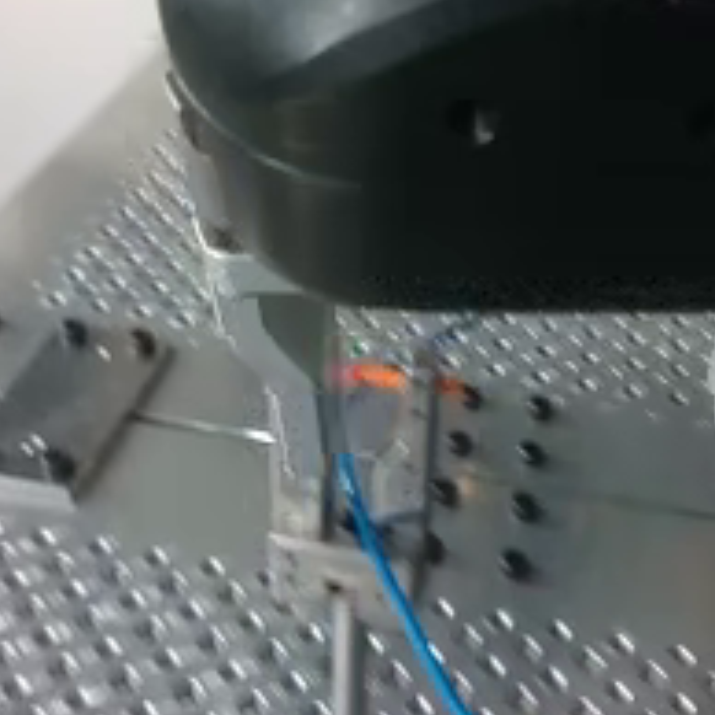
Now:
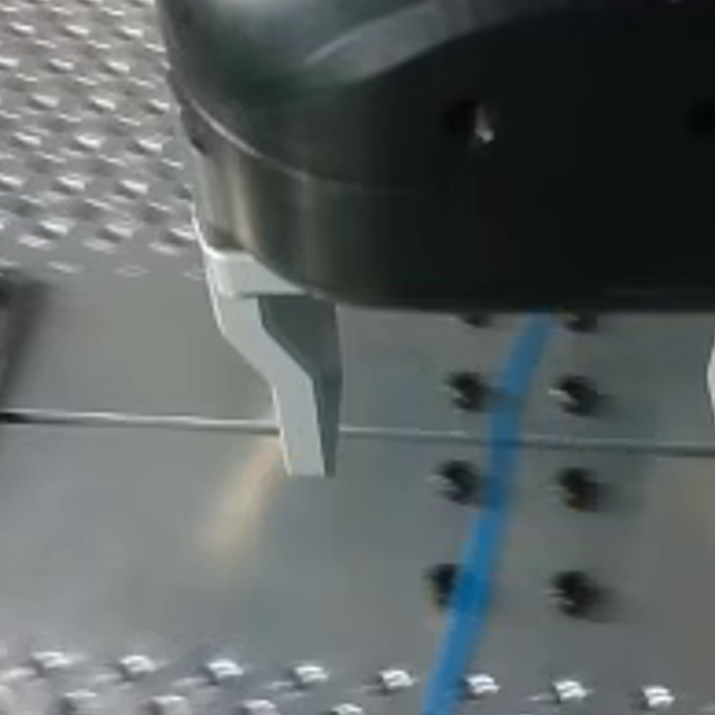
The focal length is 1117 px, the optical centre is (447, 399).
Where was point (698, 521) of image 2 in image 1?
[608, 537]
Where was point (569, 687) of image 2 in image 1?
[503, 617]
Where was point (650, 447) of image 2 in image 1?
[582, 492]
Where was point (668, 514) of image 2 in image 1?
[588, 530]
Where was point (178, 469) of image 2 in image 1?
[257, 463]
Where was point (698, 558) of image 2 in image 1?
[604, 557]
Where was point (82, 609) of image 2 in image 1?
[183, 532]
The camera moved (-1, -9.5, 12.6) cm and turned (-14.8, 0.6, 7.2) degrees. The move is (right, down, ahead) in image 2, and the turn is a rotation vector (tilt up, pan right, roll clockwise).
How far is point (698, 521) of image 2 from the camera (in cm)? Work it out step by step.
In image 1: (608, 537)
Lens distortion: small
Without the rotation = (608, 537) rotated by (14.8, -0.6, -7.2) degrees = (594, 227)
Shift in y = 227 - 521 = -294 px
Pixels from centre = 227 - 399 = -172 px
Depth = (focal length * move down - pixels from centre * move ahead) / shift = (1117 * (-9.5) - (-172) * 12.6) / (-294) = (-10611.5 - (-2167.2)) / (-294) = -8444.3 / (-294) = 28.7 cm
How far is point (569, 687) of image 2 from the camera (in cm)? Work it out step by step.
In image 1: (503, 617)
Lens distortion: small
Without the rotation = (503, 617) rotated by (14.8, -0.6, -7.2) degrees = (499, 319)
Shift in y = 319 - 687 = -368 px
Pixels from centre = 319 - 399 = -80 px
Depth = (focal length * move down - pixels from centre * move ahead) / shift = (1117 * (-9.5) - (-80) * 12.6) / (-368) = (-10611.5 - (-1008)) / (-368) = -9603.5 / (-368) = 26.1 cm
